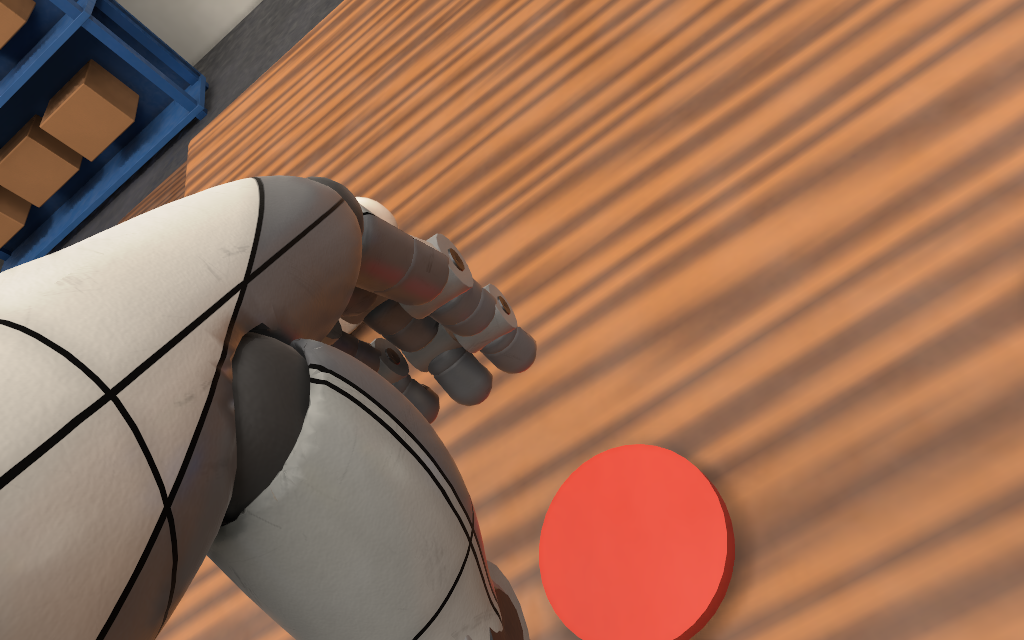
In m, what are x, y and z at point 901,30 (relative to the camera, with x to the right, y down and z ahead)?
(0.171, -0.127, 0.307)

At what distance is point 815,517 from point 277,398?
0.664 feet

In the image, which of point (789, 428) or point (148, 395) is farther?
point (789, 428)

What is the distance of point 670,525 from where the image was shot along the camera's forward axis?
246mm

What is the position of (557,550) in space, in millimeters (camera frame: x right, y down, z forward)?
(17, 88, 266)

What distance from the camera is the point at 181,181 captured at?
5.526 feet

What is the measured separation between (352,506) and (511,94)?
0.411 meters

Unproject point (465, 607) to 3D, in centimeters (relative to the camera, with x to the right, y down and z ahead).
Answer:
(-0.7, 4.0, 9.8)

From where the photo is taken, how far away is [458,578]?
96 mm

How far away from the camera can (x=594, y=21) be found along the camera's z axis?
445 millimetres

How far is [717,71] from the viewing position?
0.360 metres

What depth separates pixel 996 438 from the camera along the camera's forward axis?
0.212 metres

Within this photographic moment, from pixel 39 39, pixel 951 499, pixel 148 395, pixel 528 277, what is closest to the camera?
pixel 148 395

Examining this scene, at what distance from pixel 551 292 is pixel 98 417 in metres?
0.293

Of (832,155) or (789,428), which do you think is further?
(832,155)

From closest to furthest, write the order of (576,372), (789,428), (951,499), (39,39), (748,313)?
(951,499) → (789,428) → (748,313) → (576,372) → (39,39)

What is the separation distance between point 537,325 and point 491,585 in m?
0.239

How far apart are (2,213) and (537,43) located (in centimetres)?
396.1

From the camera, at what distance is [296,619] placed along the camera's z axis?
0.089 m

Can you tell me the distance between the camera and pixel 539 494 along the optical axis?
29.3 cm

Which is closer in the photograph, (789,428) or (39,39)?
(789,428)

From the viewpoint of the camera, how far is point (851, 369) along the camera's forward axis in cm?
24.7

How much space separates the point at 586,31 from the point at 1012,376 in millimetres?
323
